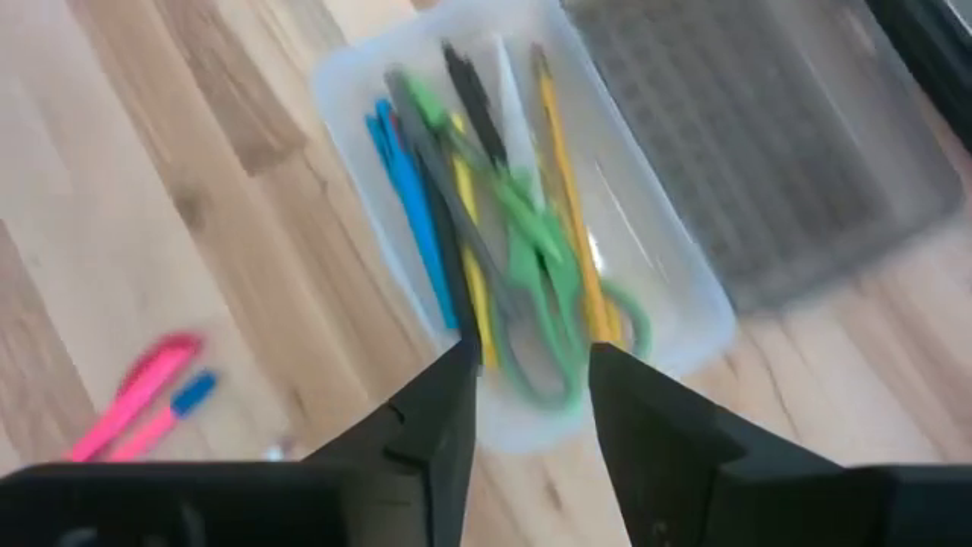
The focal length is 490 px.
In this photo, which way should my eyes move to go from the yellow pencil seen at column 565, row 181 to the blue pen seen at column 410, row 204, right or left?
Left.

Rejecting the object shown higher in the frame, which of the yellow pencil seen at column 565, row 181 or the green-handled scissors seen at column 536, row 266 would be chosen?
The green-handled scissors.

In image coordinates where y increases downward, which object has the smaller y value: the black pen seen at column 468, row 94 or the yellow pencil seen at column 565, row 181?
The black pen.

